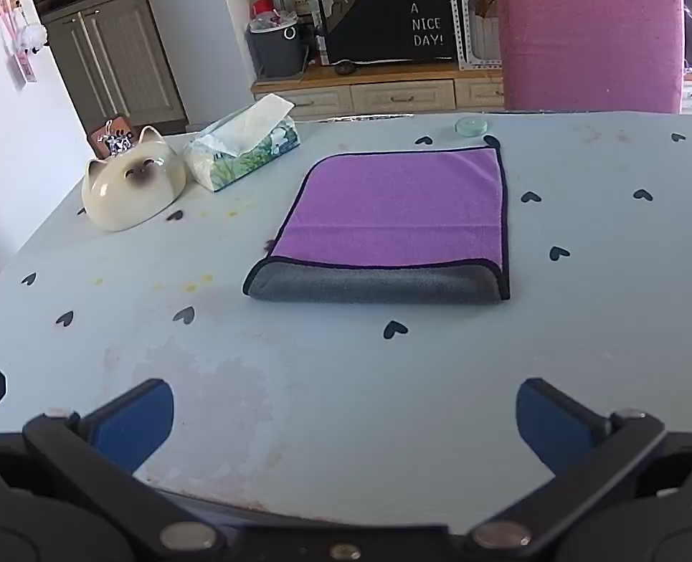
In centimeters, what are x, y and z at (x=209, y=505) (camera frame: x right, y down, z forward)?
(-12.0, 19.9, 43.2)

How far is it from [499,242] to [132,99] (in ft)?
8.82

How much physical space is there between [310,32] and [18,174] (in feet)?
5.50

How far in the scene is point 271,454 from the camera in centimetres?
46.4

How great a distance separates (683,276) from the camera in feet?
1.69

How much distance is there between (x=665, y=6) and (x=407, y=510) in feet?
6.71

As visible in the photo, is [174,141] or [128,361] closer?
[128,361]

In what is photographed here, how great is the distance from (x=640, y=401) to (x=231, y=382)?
39.9cm

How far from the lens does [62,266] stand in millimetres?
748

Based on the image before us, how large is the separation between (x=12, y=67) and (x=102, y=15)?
144.4 centimetres

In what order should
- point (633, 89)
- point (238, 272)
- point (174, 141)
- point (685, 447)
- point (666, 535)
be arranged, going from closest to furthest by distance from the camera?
point (666, 535), point (685, 447), point (238, 272), point (174, 141), point (633, 89)

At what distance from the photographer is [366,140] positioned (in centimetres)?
85.4

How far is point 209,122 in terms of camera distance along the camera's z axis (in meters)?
2.69

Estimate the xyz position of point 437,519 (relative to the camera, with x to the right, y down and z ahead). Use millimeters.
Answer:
(72, 190, 391)

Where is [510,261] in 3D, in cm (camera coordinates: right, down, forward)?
(18.7, -2.1, 58.8)

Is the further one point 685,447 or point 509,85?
point 509,85

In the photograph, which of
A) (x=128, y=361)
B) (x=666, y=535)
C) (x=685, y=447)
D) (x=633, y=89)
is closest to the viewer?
(x=666, y=535)

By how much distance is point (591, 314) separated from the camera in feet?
1.67

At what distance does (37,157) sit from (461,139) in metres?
1.21

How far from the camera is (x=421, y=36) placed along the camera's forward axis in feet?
7.17

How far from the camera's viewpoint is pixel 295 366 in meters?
0.54

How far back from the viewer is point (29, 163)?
51.42 inches

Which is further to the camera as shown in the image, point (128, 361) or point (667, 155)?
point (667, 155)
